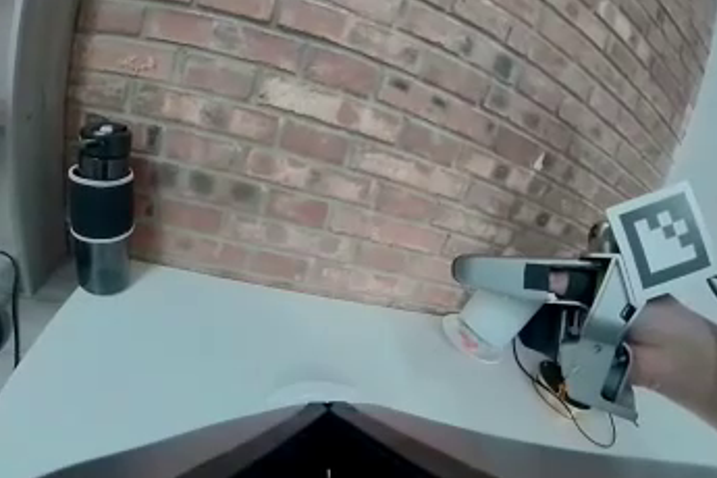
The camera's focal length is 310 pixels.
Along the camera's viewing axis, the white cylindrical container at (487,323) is 23.8 cm out.
